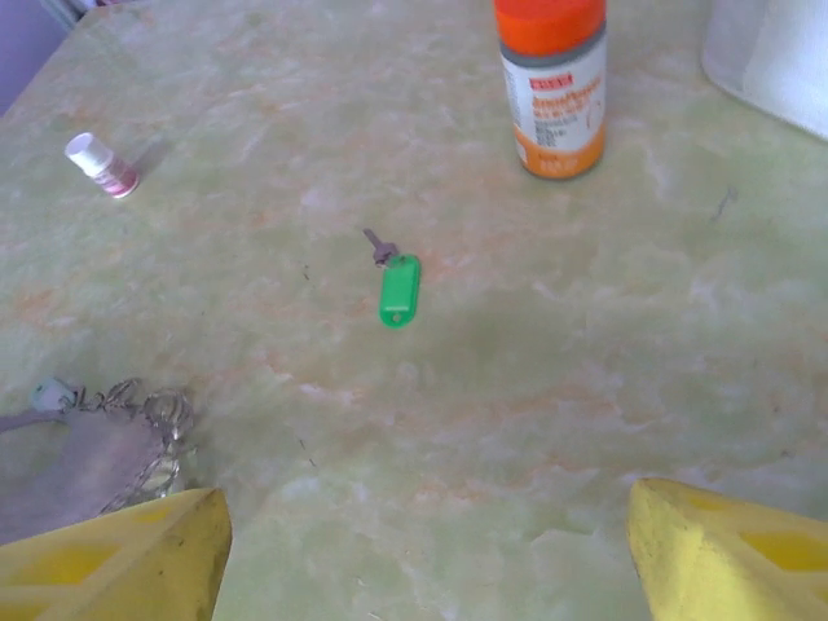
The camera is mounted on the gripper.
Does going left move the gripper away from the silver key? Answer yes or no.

No

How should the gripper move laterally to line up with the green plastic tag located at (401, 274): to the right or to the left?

Left

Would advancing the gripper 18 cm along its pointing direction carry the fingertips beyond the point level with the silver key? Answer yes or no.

No

